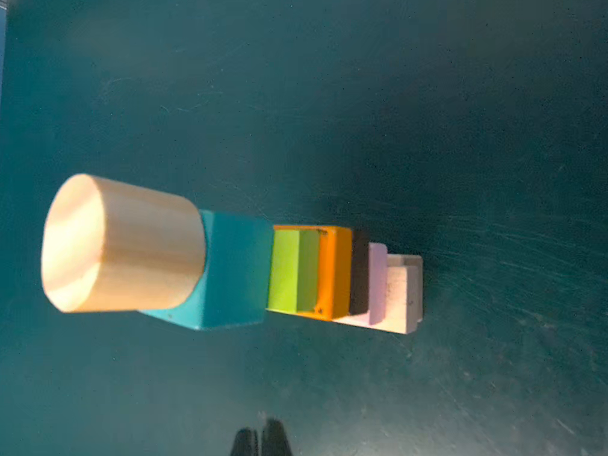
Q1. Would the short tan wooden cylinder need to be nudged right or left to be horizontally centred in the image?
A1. right

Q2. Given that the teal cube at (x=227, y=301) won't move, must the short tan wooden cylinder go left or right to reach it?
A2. right

